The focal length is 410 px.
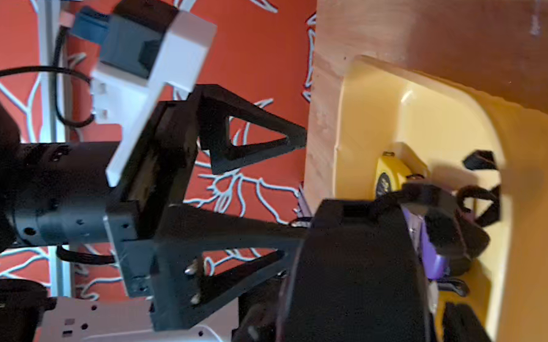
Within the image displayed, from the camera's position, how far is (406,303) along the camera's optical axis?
3.02 inches

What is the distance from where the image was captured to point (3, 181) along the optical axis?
0.269 metres

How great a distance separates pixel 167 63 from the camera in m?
0.209

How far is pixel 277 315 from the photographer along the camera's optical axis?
3.45 inches

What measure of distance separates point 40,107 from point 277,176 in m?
0.411

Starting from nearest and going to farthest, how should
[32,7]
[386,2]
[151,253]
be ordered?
[151,253], [386,2], [32,7]

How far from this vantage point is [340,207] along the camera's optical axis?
0.346 ft

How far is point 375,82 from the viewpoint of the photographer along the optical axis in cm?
38.0

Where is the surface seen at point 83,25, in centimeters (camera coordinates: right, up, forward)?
(-9.0, 6.8, 22.0)

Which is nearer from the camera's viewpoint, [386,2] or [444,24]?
[444,24]

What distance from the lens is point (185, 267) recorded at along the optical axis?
0.228m

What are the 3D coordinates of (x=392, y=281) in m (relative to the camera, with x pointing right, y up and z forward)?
(0.023, -0.020, 0.080)

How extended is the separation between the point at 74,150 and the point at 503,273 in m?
0.241

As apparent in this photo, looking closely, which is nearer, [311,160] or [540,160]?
[540,160]

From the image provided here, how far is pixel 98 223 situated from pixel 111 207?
0.115 ft

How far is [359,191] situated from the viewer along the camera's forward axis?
1.337 ft

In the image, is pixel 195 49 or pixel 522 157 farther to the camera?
pixel 195 49

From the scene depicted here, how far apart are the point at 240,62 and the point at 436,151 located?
1.775 feet

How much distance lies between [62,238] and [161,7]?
13.1 cm

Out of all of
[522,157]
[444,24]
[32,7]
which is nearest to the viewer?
[522,157]

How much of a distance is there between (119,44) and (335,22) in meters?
0.466

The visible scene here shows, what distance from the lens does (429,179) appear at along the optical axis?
1.116ft

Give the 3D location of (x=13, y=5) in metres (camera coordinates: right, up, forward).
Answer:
(-0.393, 0.247, 0.719)
